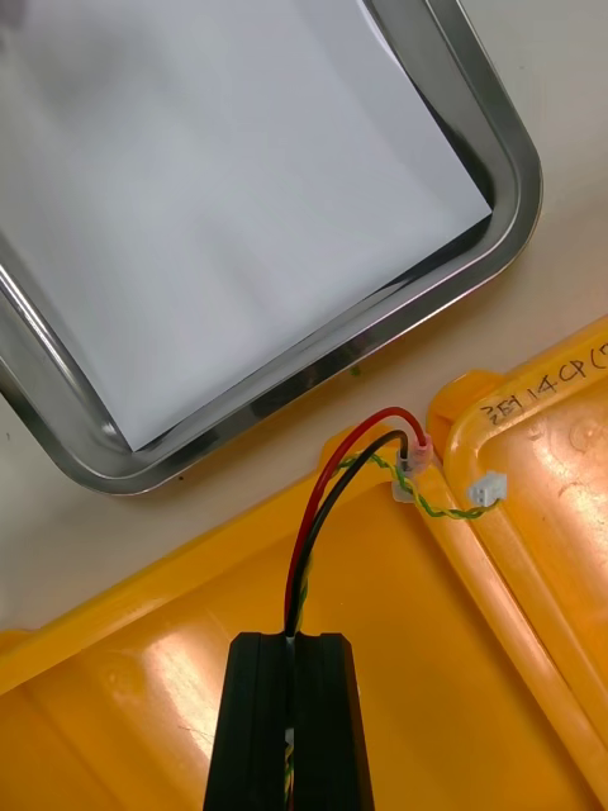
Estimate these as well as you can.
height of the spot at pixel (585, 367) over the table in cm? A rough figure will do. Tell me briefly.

Its height is 7 centimeters.

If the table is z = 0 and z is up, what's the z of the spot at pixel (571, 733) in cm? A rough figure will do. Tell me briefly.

It's 7 centimeters up.

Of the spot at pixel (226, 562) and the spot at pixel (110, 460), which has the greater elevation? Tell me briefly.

It's the spot at pixel (226, 562).

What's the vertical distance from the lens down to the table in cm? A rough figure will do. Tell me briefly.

It's 26 centimeters up.

